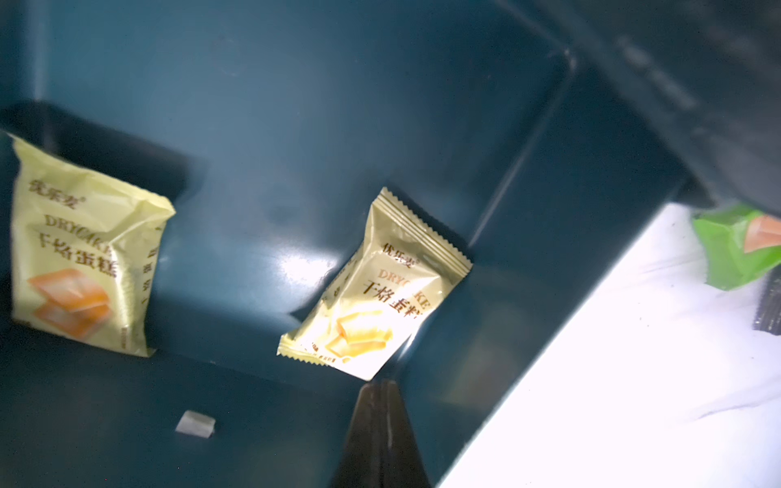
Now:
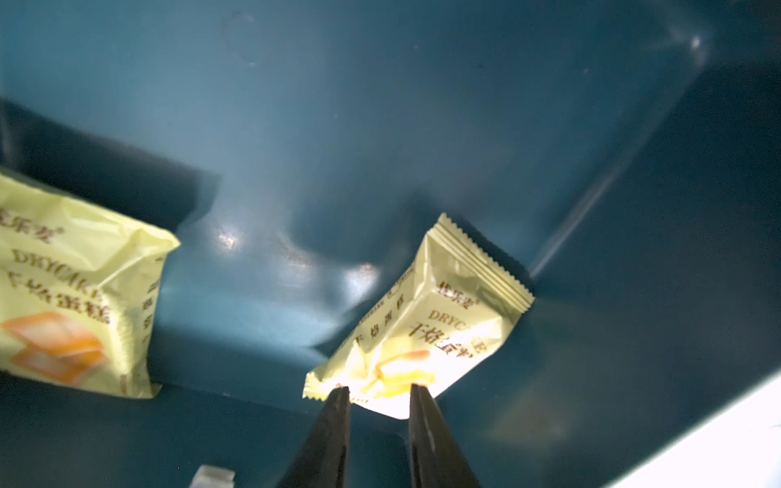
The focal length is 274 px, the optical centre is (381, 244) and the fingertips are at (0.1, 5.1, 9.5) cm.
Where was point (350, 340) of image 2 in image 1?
[318, 303]
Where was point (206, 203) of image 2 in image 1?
[198, 184]
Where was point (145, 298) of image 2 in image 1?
[146, 262]
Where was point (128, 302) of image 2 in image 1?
[132, 261]
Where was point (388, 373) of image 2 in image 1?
[349, 330]
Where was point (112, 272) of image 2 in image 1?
[121, 232]
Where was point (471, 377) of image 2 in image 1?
[421, 334]
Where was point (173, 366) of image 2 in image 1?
[166, 333]
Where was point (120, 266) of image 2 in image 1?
[127, 228]
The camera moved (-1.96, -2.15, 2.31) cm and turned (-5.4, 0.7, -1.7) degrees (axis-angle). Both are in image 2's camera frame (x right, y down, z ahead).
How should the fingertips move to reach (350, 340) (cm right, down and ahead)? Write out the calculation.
In image 1: (318, 303)
Lens distortion: small
Corrected for the turn = (318, 303) rotated by (5.4, -0.7, 1.7) degrees = (314, 275)
Disparity in y = 275 − 340 = -65 px
Pixels from centre = 275 − 244 = 31 px
Depth = (focal length × move down − pixels from centre × move ahead) ÷ disparity = (274 × (-2.15) − 31 × 2.31) ÷ (-65) = (-589.1 − 71.61) ÷ (-65) = -660.71 ÷ (-65) = 10.2 cm
Right of the camera ≈ -1.1 cm
Down from the camera ≈ 3.4 cm
From the fingertips = (right, down, depth) − fingertips = (-1.1, 3.4, 10.2) − (0.1, 5.1, 9.5) = (-1.2, -1.7, 0.7) cm
Would the fingertips close on that exact spot? maybe
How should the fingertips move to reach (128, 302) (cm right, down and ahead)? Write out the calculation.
In image 1: (132, 261)
Lens distortion: small
Corrected for the turn = (132, 261) rotated by (5.4, -0.7, 1.7) degrees = (126, 228)
Disparity in y = 228 − 302 = -74 px
Pixels from centre = 228 − 244 = -16 px
Depth = (focal length × move down − pixels from centre × move ahead) ÷ disparity = (274 × (-2.15) − (-16) × 2.31) ÷ (-74) = (-589.1 − (-36.96)) ÷ (-74) = -552.14 ÷ (-74) = 7.5 cm
Right of the camera = (x − centre x) × depth ÷ focal length = (128 − 381) × 7.5 ÷ 274 = -6.9 cm
Down from the camera = (y − centre y) × depth ÷ focal length = (302 − 244) × 7.5 ÷ 274 = 1.6 cm
From the fingertips = (right, down, depth) − fingertips = (-6.9, 1.6, 7.5) − (0.1, 5.1, 9.5) = (-7.0, -3.5, -2.0) cm
Would the fingertips close on that exact spot? no
